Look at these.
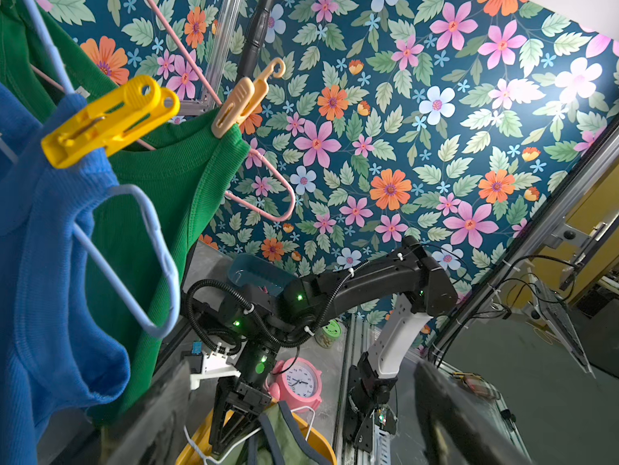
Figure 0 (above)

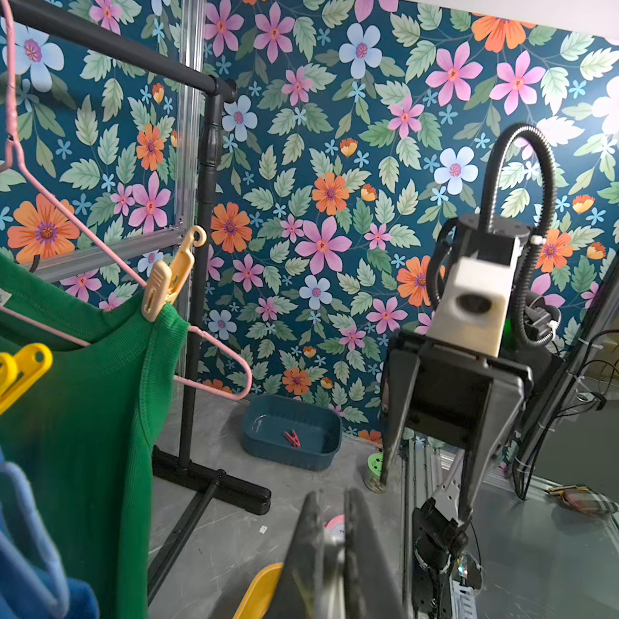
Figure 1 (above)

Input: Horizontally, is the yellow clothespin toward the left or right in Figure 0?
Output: Left.
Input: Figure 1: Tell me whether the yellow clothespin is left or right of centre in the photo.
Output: Left.
